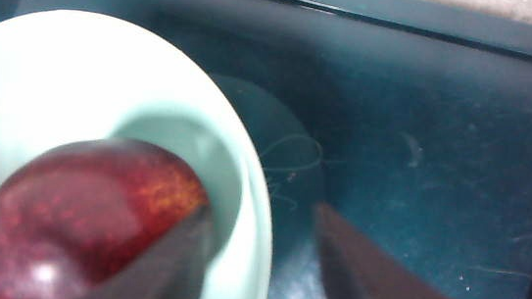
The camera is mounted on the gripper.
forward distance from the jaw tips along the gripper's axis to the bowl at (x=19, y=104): 3.2 centimeters
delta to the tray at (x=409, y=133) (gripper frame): right 4.9 centimeters, up 1.1 centimeters, forward 3.3 centimeters
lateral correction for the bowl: left 7.9 centimeters
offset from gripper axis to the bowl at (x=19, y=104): left 7.9 centimeters, up 2.2 centimeters
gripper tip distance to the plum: 4.6 centimeters
